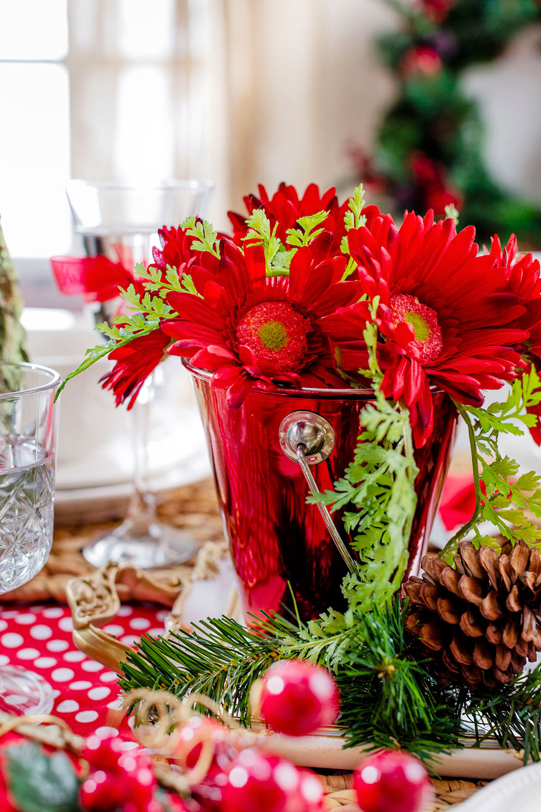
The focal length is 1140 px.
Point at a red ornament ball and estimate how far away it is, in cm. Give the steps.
Position in the image: (299, 698)
Opposite edges: (261, 688), (339, 708)
Span in the image = √((339 − 261)² + (708 − 688)²) = 81 px
Real span ≈ 3.1 cm
Depth = focal length × real span / span in the image = 1140 × 3.1 / 81 = 43.6 cm
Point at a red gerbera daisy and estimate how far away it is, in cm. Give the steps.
Position in the image: (431, 314)
Opposite edges: (388, 217), (473, 403)
Span in the image = √((473 − 388)² + (403 − 217)²) = 205 px
Real span ≈ 9.4 cm
Depth = focal length × real span / span in the image = 1140 × 9.4 / 205 = 52.3 cm
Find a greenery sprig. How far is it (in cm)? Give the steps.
Position in the image: (376, 489)
Opposite edges: (366, 609), (376, 297)
Span in the image = √((376 − 366)² + (609 − 297)²) = 312 px
Real span ≈ 13.2 cm
Depth = focal length × real span / span in the image = 1140 × 13.2 / 312 = 48.2 cm
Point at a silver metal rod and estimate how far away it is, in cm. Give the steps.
Position in the image: (324, 510)
Opposite edges: (297, 445), (353, 574)
Span in the image = √((353 − 297)² + (574 − 445)²) = 141 px
Real span ≈ 6.4 cm
Depth = focal length × real span / span in the image = 1140 × 6.4 / 141 = 51.7 cm
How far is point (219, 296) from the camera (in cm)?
52.3
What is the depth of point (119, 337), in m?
0.550
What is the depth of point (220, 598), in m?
0.679
